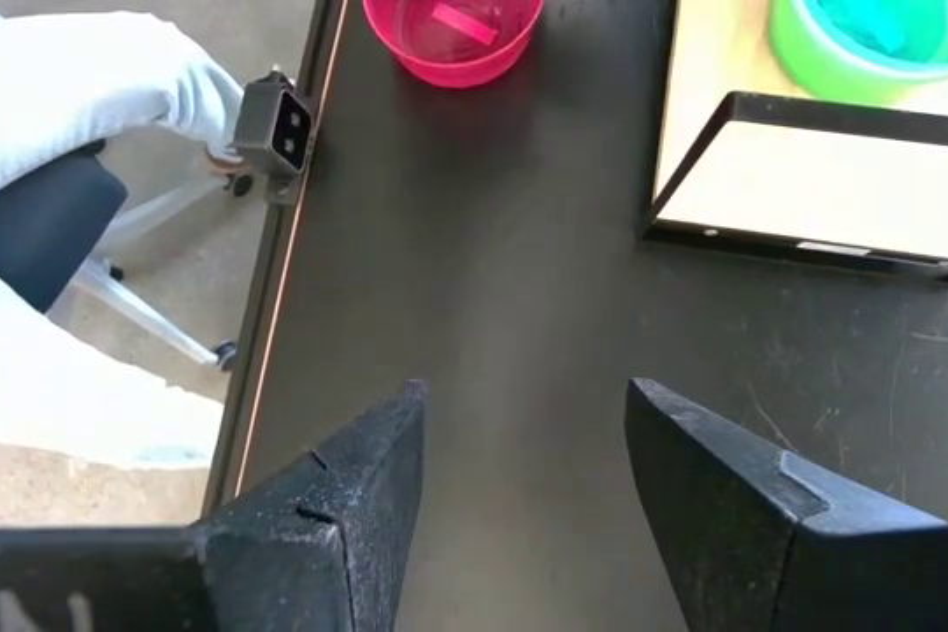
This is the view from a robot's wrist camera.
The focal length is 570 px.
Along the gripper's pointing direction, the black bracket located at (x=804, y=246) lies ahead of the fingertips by 22.9 centimetres.
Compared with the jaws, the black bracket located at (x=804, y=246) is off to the right.
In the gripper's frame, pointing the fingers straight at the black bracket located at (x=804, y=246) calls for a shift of 17.5 centimetres to the right and 2.3 centimetres down.
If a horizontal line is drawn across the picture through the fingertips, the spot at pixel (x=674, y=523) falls below it.
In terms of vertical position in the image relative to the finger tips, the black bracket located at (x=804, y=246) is further up.
